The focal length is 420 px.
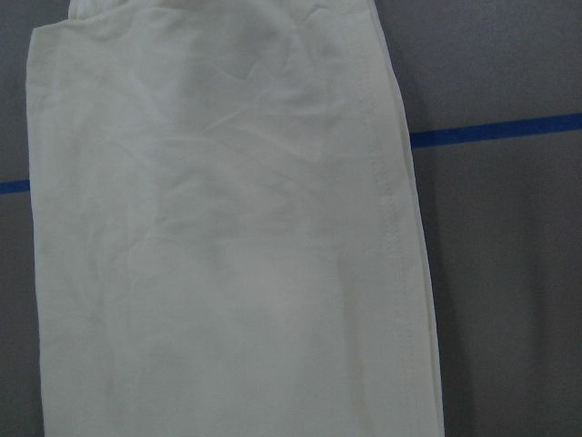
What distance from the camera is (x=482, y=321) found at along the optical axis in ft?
0.839

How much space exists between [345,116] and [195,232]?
130mm

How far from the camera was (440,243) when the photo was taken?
0.868ft

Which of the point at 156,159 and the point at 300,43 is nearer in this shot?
the point at 300,43

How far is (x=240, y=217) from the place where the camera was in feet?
0.950

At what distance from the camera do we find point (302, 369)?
0.892ft

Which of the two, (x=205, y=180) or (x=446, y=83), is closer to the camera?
(x=446, y=83)

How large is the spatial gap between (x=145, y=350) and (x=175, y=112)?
6.90 inches

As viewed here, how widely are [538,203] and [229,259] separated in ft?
0.652

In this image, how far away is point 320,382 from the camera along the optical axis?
0.880ft

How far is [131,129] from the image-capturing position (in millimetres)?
317

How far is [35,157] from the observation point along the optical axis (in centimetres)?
34.8

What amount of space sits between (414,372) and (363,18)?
8.87 inches

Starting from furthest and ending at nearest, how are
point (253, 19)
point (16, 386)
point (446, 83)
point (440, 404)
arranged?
1. point (16, 386)
2. point (253, 19)
3. point (446, 83)
4. point (440, 404)

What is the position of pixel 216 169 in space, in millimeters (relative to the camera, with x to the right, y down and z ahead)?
(-53, -33, 296)

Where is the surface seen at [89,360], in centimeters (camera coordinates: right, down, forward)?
(-15.4, 10.9, 31.9)

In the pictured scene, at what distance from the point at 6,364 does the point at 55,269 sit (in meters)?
0.099

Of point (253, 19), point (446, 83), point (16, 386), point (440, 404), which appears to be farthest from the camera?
point (16, 386)

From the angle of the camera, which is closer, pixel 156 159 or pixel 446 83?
pixel 446 83

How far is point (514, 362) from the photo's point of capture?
250mm

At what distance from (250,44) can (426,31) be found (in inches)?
4.66

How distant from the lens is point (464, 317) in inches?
10.18

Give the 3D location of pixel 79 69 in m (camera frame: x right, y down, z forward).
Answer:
(-0.171, -0.118, 0.337)
